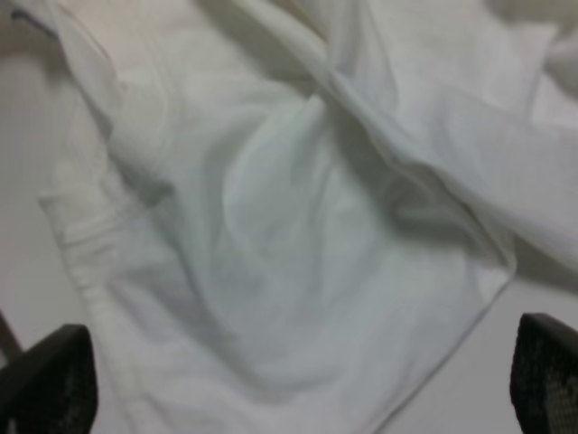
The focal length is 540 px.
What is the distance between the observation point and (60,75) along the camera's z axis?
267 millimetres

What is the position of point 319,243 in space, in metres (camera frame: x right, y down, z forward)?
(0.016, 0.011, 0.271)

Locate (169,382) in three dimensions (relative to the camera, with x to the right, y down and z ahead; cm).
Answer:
(-5.7, 7.8, 26.7)

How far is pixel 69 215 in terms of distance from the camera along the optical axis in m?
0.267

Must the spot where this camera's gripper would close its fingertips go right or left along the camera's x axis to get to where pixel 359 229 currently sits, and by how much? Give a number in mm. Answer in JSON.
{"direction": "right", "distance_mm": 32}

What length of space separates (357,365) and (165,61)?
17.3 cm

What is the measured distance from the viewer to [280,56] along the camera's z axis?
0.877 feet

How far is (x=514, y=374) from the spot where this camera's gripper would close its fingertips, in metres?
0.046

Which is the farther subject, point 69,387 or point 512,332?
point 512,332

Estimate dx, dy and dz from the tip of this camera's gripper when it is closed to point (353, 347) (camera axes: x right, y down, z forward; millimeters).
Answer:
(29, 32, 152)

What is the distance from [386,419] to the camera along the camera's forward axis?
27.2 centimetres

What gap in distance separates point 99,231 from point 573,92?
0.247m

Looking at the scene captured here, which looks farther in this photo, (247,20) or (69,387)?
(247,20)

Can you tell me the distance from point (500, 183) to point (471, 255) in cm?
3.9

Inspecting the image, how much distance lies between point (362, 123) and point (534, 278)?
0.117 meters

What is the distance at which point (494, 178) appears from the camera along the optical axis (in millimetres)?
276

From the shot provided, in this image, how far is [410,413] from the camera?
10.72 inches

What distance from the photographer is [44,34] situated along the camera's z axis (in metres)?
0.261

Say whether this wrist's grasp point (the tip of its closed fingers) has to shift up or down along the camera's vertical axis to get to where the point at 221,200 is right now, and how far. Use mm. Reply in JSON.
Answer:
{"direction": "up", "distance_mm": 41}

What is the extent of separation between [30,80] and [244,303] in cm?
14.8

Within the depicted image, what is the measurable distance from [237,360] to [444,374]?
4.06 inches

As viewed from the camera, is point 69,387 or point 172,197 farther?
point 172,197

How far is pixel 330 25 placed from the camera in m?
0.262

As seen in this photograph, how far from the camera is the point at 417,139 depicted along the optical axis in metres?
0.273

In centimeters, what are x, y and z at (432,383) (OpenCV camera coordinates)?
(7.2, 8.1, 27.3)
